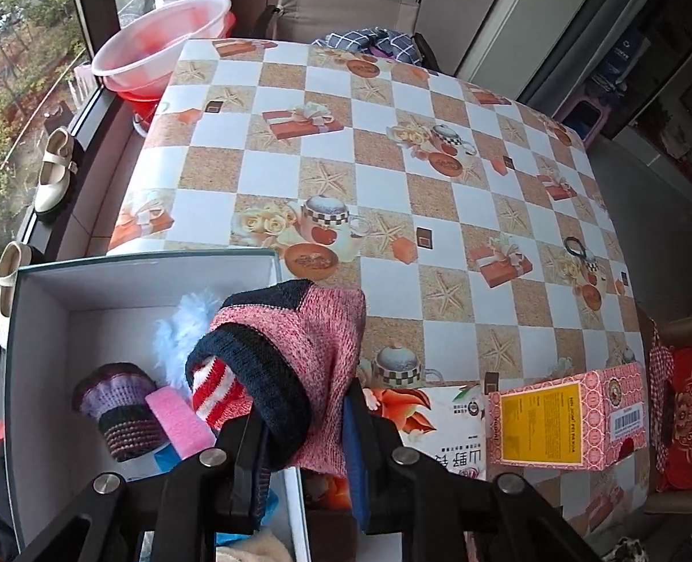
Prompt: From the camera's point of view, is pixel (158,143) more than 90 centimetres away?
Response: No

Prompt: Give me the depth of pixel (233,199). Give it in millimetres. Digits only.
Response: 350

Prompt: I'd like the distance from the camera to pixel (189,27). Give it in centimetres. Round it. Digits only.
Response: 77

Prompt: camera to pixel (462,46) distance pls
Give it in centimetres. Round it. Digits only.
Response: 124

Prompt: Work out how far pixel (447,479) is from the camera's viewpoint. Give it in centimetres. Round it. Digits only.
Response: 7

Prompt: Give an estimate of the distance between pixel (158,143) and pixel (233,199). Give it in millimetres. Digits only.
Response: 130

